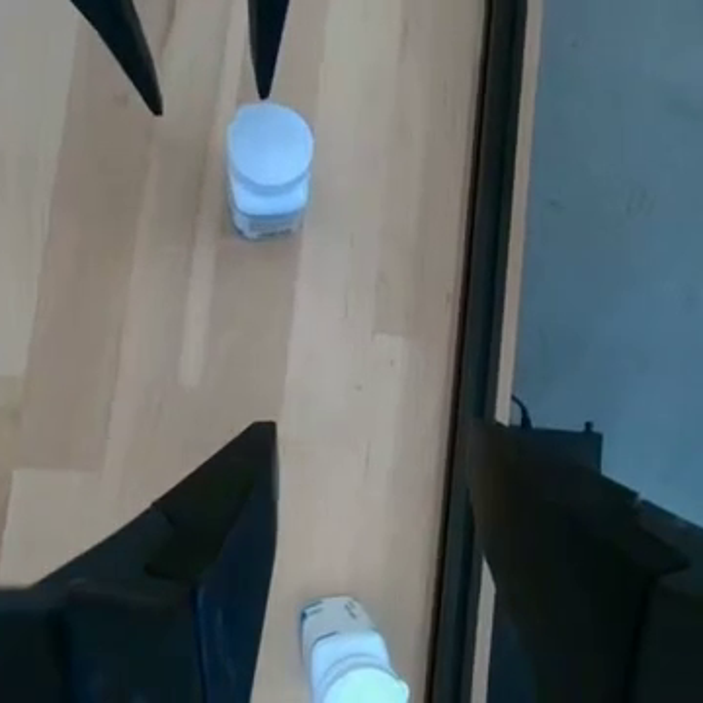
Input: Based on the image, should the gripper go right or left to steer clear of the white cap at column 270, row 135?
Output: right
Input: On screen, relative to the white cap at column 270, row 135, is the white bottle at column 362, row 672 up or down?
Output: down
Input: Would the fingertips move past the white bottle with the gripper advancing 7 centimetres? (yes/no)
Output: no
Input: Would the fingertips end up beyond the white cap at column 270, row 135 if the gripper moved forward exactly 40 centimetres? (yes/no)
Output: yes
